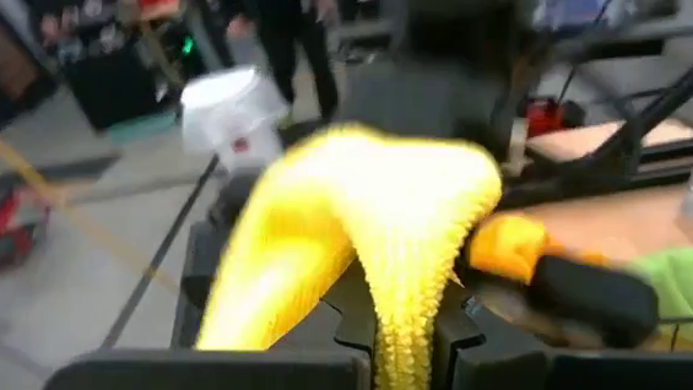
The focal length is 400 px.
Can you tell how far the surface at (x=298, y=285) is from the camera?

0.10 meters.

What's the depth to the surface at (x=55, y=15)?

3.83 meters.

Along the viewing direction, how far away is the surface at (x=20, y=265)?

2.63 meters.

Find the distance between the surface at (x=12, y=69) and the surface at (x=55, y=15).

1.37 meters.

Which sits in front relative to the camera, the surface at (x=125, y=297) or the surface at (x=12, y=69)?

The surface at (x=125, y=297).

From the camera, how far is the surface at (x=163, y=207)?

2.73 meters.

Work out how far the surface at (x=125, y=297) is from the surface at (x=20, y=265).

1.15 meters.

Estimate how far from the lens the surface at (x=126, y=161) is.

3.58 meters.

